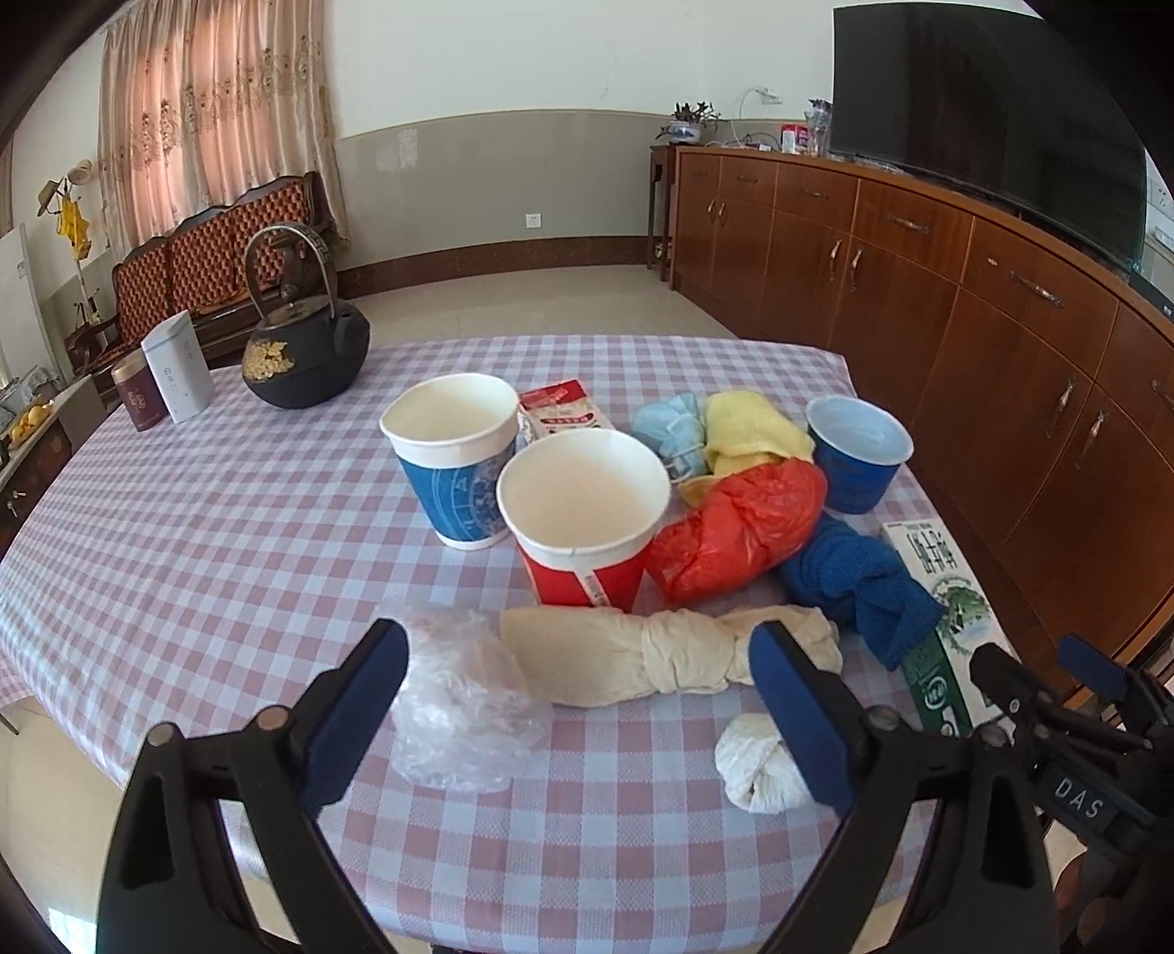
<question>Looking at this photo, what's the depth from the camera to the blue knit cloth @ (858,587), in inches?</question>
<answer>6.7 in</answer>
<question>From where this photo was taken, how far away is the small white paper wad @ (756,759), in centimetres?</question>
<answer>14.0 cm</answer>
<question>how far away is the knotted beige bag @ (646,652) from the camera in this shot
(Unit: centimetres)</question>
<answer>17.1 cm</answer>
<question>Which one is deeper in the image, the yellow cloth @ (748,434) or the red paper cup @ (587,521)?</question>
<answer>the yellow cloth</answer>
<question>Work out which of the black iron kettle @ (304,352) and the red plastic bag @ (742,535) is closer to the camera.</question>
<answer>the red plastic bag</answer>
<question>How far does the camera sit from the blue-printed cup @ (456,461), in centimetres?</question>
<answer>20.8 cm</answer>
